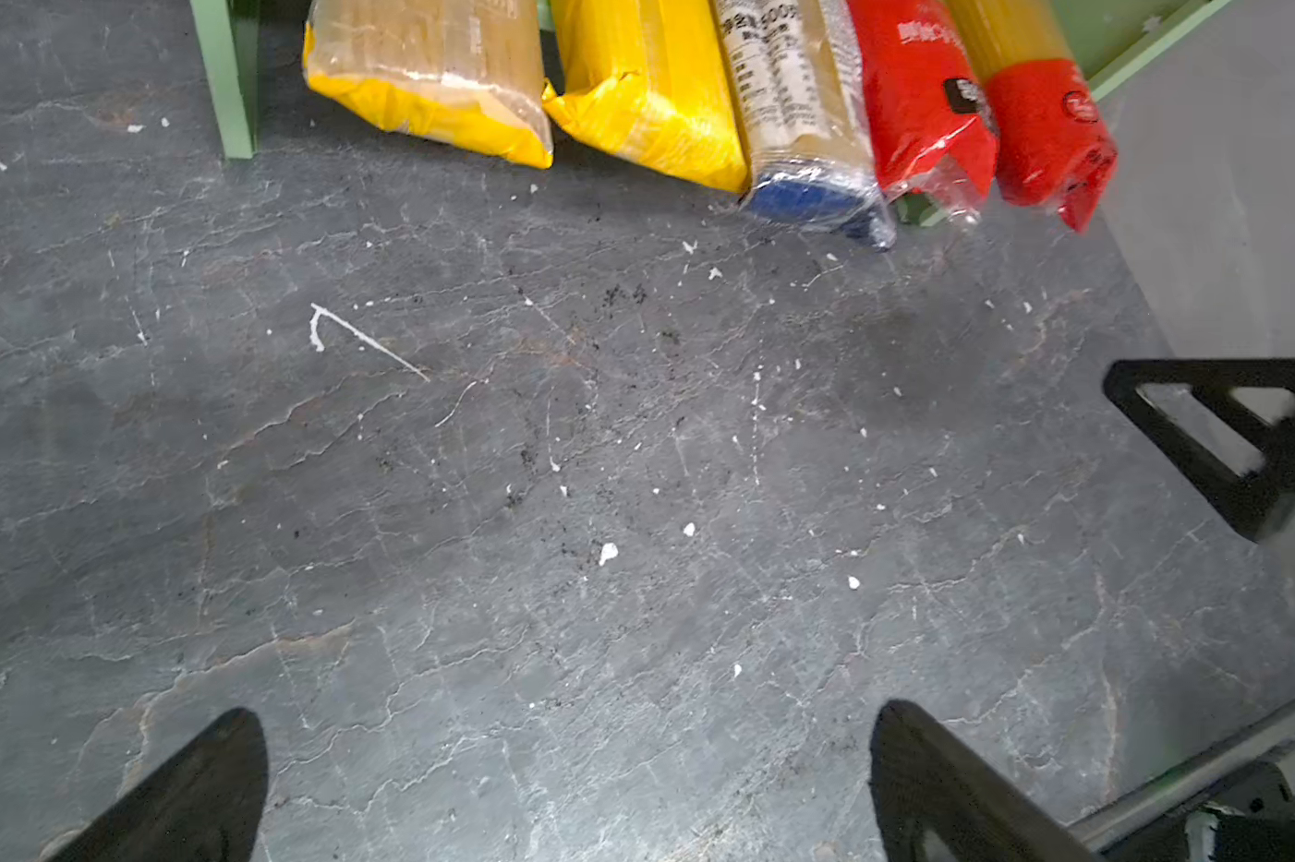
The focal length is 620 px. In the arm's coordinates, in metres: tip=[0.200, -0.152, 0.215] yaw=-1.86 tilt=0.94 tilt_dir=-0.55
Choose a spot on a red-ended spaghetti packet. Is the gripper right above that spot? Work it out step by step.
Red-ended spaghetti packet: at (932, 132)
Where the gripper would land: (413, 719)
Offset right in the picture ~ 0.193 m
Offset up in the picture ~ 0.224 m
Picture right, in the arm's axes = (cos(yaw), sin(yaw)) = (cos(-1.86), sin(-1.86)) = (-0.285, -0.958)
Picture up, in the arm's axes = (-sin(yaw), cos(yaw)) = (0.958, -0.285)
Move = offset right * picture right + offset up * picture up = 0.193 * (-0.285, -0.958) + 0.224 * (0.958, -0.285) = (0.160, -0.249) m
Goal = tip + move = (0.200, -0.152) + (0.160, -0.249) = (0.360, -0.401) m
Distance to move = sqrt(0.160**2 + (-0.249)**2) = 0.296 m
Lined up (within 0.02 m)? 0.296 >= 0.02, so no
